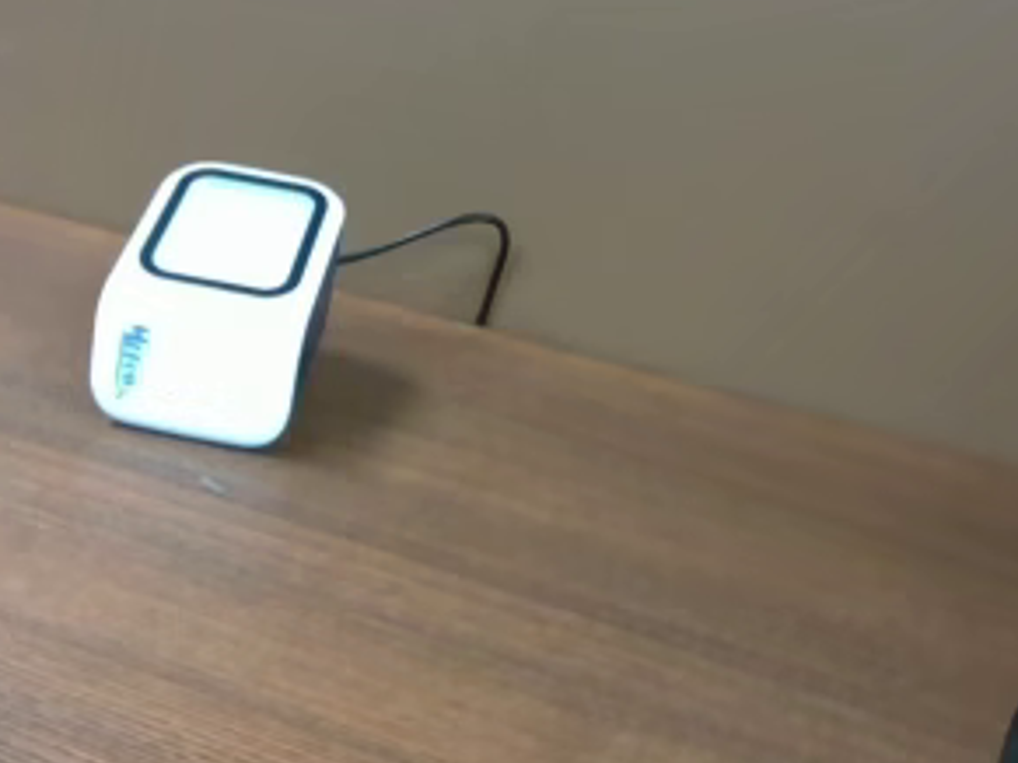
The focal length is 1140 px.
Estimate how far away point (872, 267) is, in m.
0.589
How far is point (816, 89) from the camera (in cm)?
56.3
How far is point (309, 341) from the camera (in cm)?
50.4
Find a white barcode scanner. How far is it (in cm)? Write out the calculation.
Position in the image: (222, 278)
Opposite edges: (108, 277), (320, 325)
Size in pixels = sqrt((320 - 108)^2 + (325 - 277)^2) = 217 px
Physical size: about 9.4 cm
Depth = focal length * physical size / size in pixels = 1140 * 9.4 / 217 = 49.4 cm
